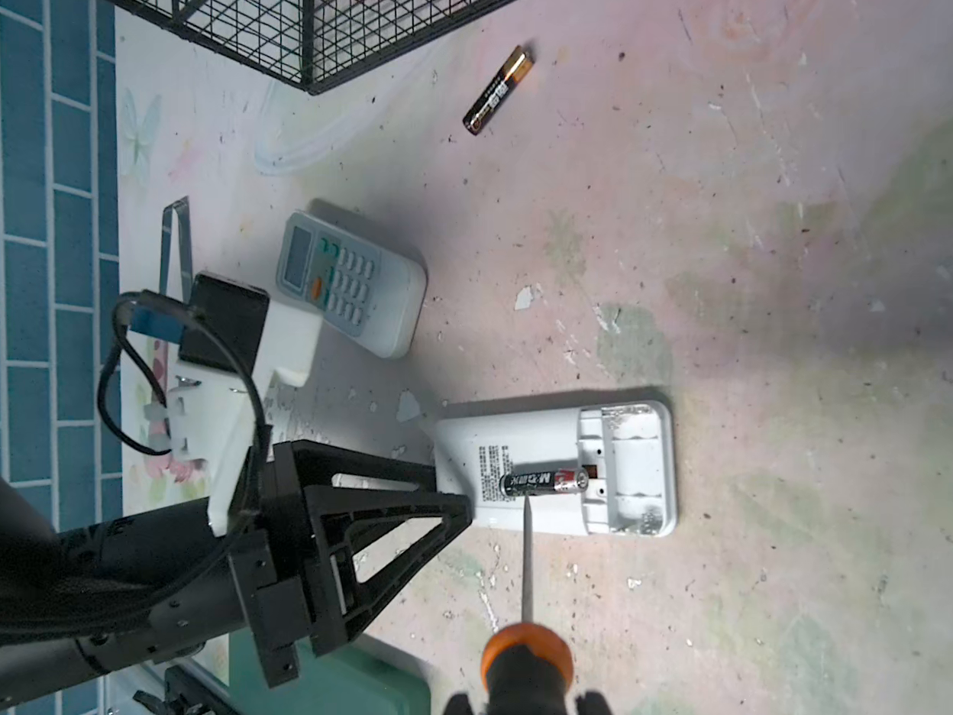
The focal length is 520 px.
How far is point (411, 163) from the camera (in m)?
0.304
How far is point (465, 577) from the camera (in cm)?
29.0
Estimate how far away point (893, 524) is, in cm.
17.5
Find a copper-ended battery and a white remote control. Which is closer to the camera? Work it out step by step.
Copper-ended battery: at (520, 64), depth: about 24.9 cm
White remote control: at (342, 274), depth: about 32.1 cm
Compare the depths: 24.9 < 32.1
Closer: copper-ended battery
